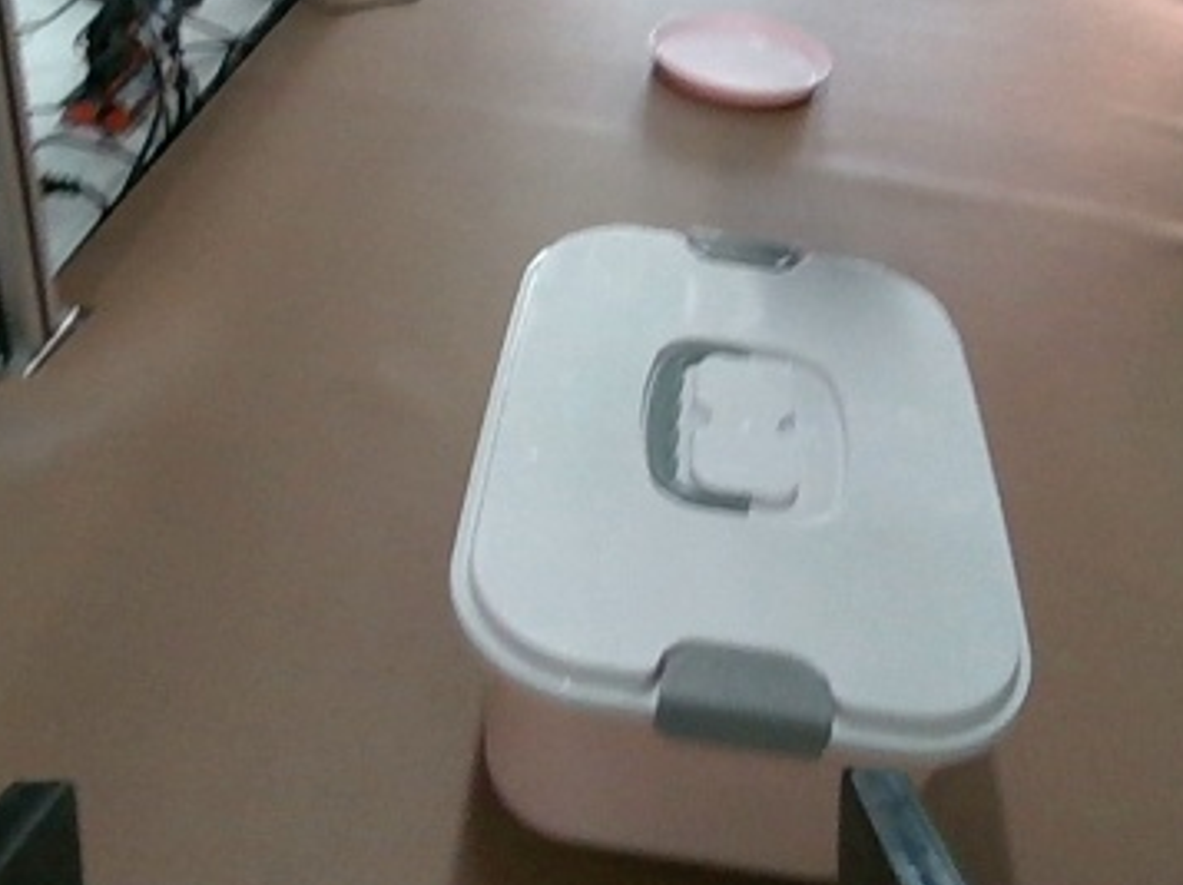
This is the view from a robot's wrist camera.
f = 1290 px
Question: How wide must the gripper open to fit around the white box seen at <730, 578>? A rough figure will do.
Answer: 0.23 m.

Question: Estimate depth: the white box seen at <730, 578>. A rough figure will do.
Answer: 0.52 m.

